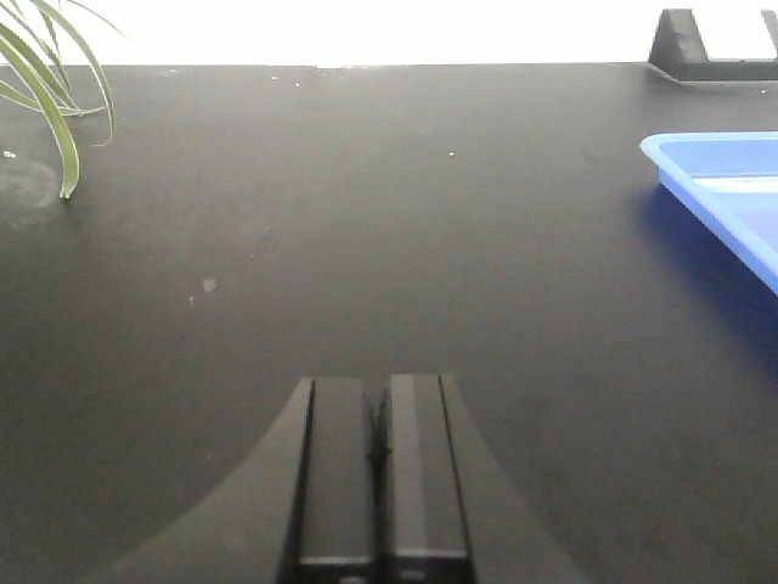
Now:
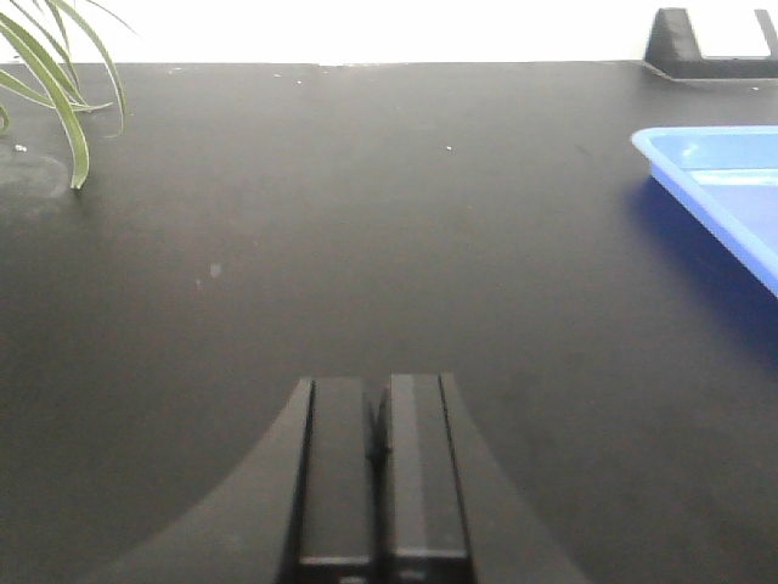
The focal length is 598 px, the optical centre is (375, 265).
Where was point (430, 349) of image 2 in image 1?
[436, 371]
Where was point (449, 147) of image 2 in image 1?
[451, 153]
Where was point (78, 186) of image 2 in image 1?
[67, 196]
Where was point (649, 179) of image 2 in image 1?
[658, 186]
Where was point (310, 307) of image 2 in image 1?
[309, 324]
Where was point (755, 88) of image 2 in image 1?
[763, 91]
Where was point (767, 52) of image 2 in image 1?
[774, 55]
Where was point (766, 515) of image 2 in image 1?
out of view
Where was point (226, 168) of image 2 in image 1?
[222, 175]
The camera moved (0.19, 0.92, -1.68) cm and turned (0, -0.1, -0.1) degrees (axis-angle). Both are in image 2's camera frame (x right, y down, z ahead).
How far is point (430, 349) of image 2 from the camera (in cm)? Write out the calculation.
Same point in image 1: (436, 371)
Lens distortion: small
Without the rotation = (436, 371) rotated by (0, 0.1, 0.1) degrees = (437, 371)
Parallax in y = 371 - 349 = 22 px
Pixels from centre = 371 - 265 = 106 px
Depth = (focal length * move down - pixels from centre * move ahead) / parallax = (598 * 0.92 - 106 * (-1.68)) / 22 = (550.16 - (-178.08)) / 22 = 728.24 / 22 = 33.1 cm
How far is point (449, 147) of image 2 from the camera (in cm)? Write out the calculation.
Same point in image 1: (451, 153)
Lens distortion: small
Without the rotation = (451, 153) rotated by (0, 0.1, 0.1) degrees = (452, 153)
Parallax in y = 153 - 147 = 6 px, too small to triangulate
Depth by eye ≈ 57.1 cm
